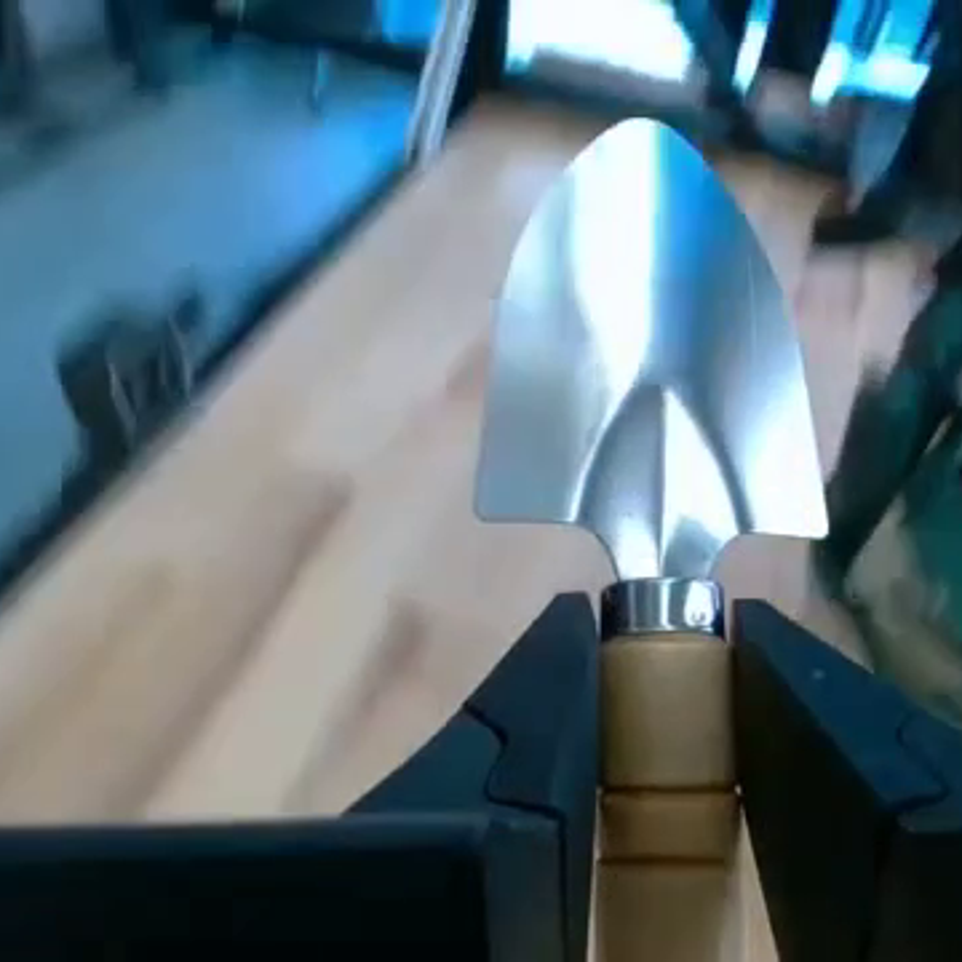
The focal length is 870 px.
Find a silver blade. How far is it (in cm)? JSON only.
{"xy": [648, 444], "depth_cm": 10.7}
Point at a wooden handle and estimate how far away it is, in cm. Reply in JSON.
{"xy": [666, 909], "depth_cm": 9.0}
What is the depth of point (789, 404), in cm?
11.4
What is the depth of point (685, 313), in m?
0.112
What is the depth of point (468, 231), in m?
0.538
